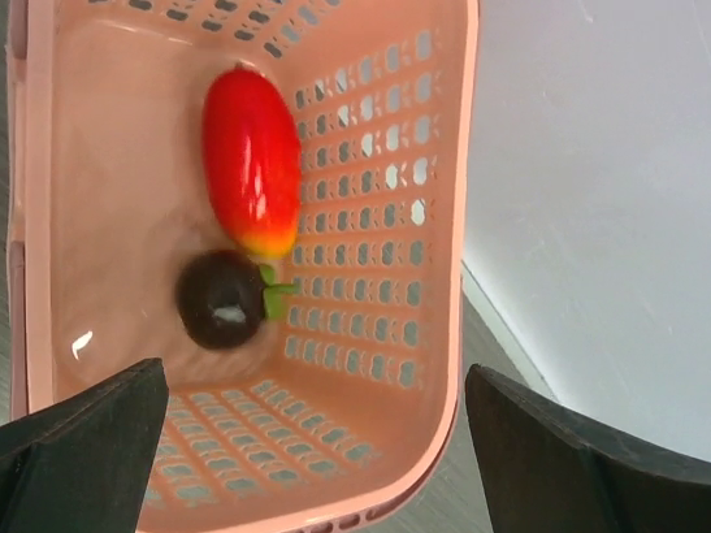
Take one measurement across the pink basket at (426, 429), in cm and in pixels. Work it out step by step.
True size ≈ 19.5 cm
Edges: (9, 288), (460, 288)
Apparent size = 460 − 9 = 451 px
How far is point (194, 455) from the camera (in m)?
0.256
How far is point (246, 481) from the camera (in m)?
0.234
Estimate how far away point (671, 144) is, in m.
0.300
